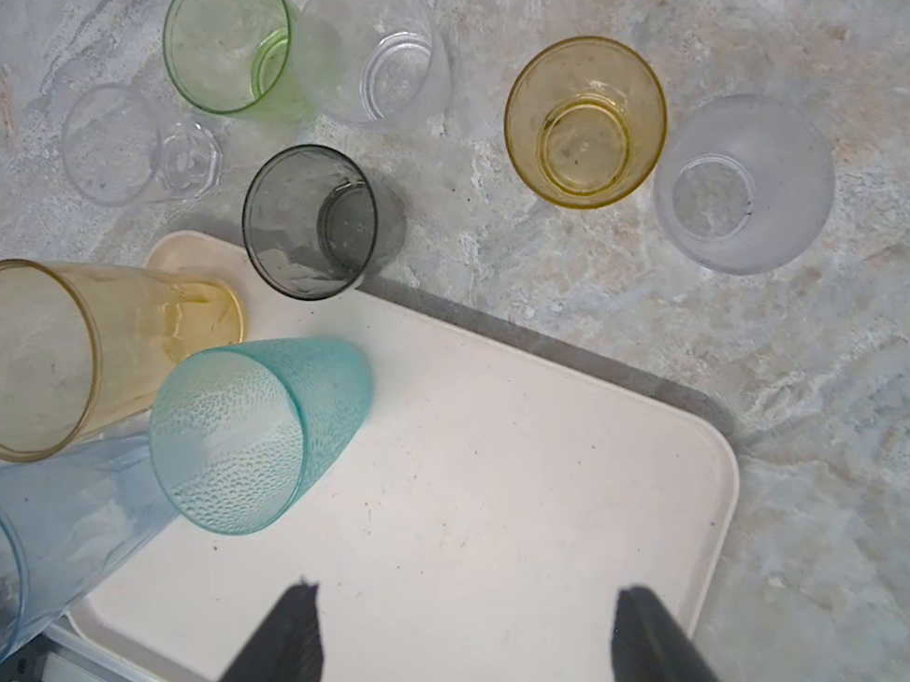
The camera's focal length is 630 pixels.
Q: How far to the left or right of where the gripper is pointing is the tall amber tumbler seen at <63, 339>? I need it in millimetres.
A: 183 left
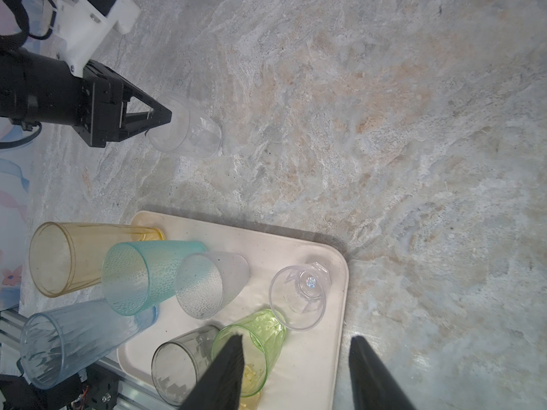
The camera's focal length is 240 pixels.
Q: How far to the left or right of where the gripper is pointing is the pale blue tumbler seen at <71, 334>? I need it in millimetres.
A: 280 left
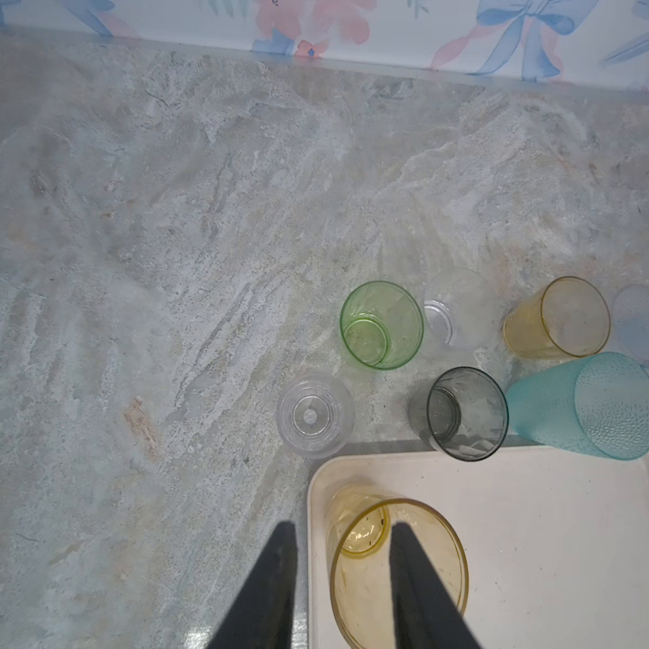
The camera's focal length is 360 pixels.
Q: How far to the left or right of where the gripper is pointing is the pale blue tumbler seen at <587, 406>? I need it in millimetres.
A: 187 right
